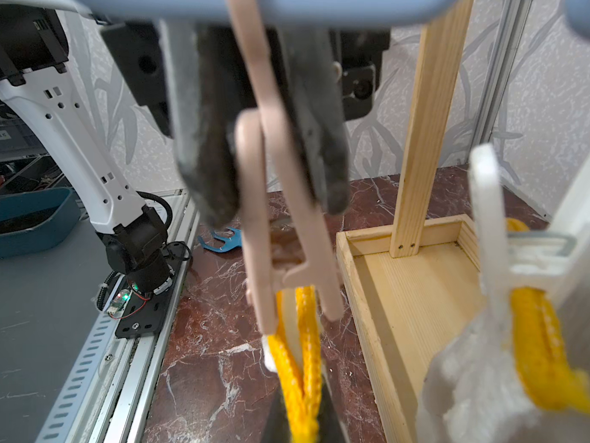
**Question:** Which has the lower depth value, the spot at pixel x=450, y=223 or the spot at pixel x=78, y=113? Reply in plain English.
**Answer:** Pretty sure it's the spot at pixel x=78, y=113.

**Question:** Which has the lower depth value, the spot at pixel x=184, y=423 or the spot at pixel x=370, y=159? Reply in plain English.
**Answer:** Pretty sure it's the spot at pixel x=184, y=423.

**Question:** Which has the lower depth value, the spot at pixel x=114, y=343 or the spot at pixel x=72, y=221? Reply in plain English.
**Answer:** Pretty sure it's the spot at pixel x=114, y=343.

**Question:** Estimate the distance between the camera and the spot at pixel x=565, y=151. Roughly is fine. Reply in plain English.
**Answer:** It's 54 cm away.

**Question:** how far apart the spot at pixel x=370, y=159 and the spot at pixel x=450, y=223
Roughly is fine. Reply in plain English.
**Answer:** I'd say 31 cm.

